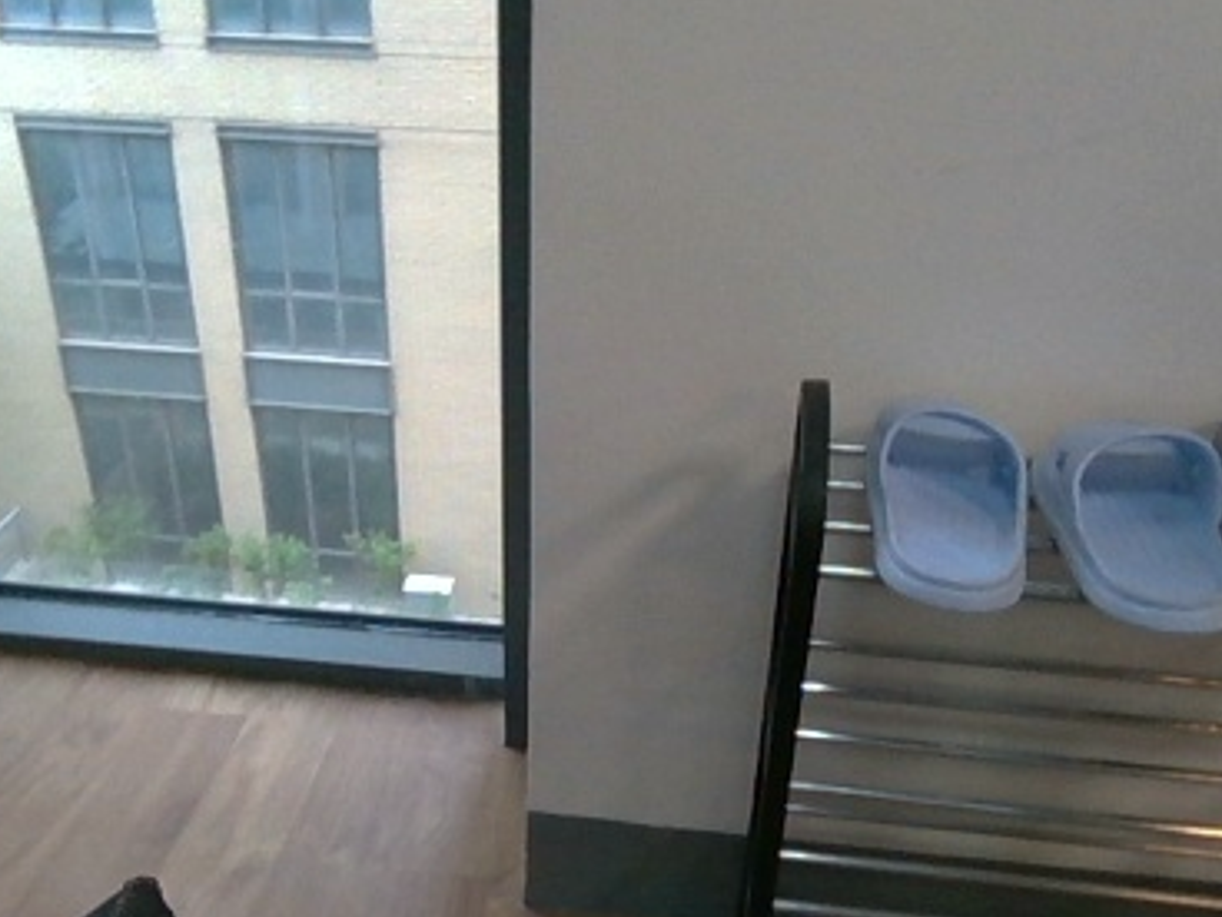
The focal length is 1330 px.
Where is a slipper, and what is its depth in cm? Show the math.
Position in the image: (1130, 496)
Endpoints: (1058, 538), (1219, 518)
Size in pixels = sqrt((1219 - 1058)^2 + (538 - 518)^2) = 162 px
True size ≈ 9.5 cm
Distance = focal length * true size / size in pixels = 1330 * 9.5 / 162 = 78.0 cm
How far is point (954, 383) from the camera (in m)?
0.857
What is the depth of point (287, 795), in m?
1.318
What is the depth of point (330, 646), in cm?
152.6
